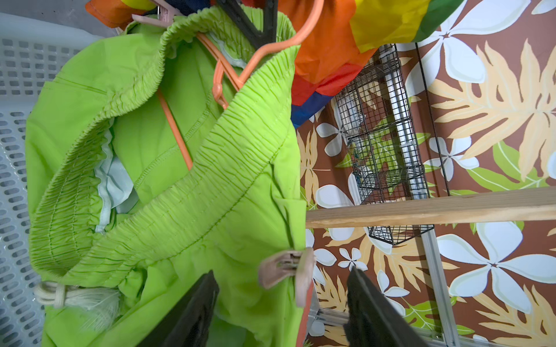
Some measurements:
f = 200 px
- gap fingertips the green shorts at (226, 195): 79 mm.
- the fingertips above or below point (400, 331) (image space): Above.
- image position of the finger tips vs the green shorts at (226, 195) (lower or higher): Lower.
